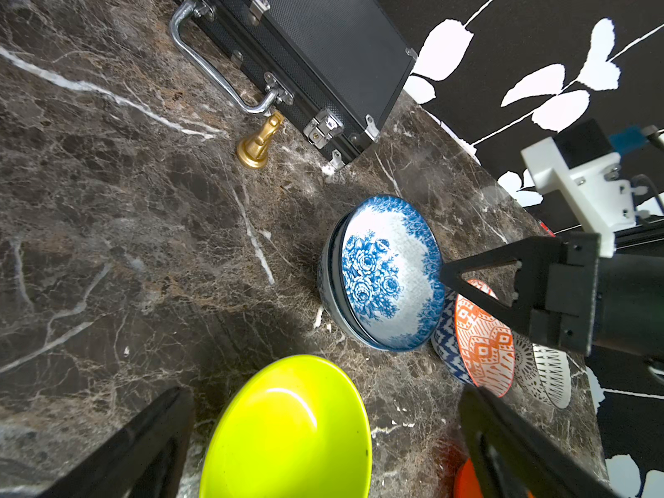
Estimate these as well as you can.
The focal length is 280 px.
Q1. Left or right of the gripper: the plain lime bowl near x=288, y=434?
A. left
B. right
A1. A

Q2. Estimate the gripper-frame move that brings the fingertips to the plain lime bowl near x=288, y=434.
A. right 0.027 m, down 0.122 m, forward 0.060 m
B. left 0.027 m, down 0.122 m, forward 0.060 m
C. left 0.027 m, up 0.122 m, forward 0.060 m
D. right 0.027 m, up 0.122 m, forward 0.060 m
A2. B

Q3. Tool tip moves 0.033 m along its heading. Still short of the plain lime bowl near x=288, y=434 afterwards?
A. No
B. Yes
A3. B

